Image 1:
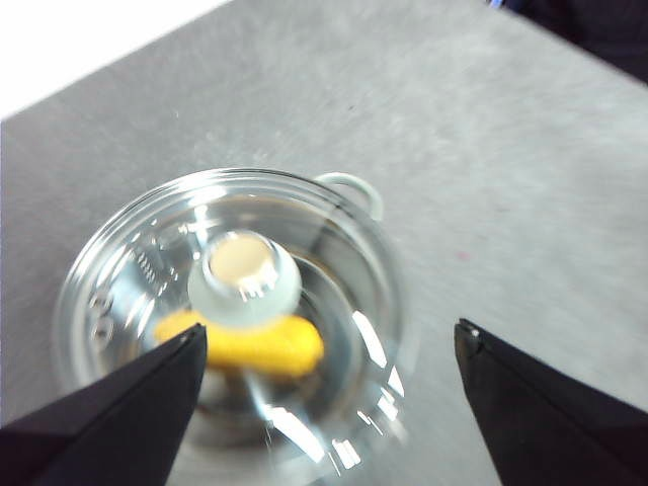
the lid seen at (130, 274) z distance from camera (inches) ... 14
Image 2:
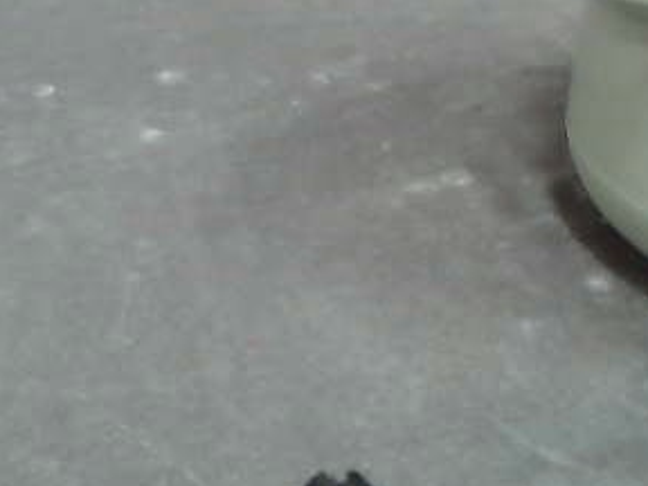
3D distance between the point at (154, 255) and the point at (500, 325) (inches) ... 5
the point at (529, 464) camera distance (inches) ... 11
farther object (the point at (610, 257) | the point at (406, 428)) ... point at (610, 257)
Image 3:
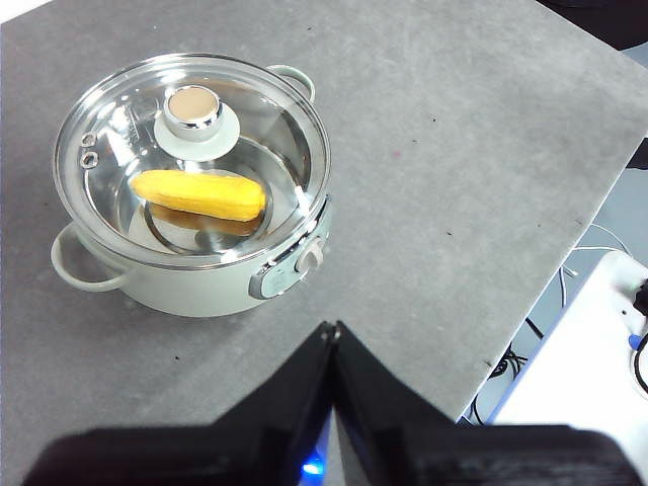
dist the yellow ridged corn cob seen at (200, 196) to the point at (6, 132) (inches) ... 12
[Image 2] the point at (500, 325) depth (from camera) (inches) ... 14
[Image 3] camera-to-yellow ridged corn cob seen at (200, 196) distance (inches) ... 18
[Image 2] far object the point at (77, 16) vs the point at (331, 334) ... point at (77, 16)
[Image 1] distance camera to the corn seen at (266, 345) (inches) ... 14
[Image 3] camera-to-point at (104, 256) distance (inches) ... 15
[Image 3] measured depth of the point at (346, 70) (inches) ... 27
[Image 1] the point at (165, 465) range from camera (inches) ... 4
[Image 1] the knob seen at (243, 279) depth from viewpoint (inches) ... 11
